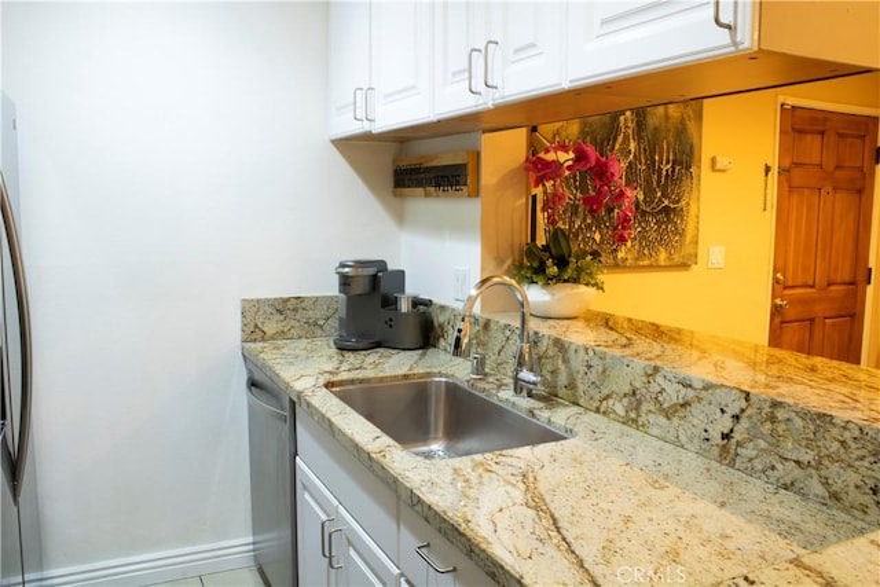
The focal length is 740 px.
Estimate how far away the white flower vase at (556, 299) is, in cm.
217.8
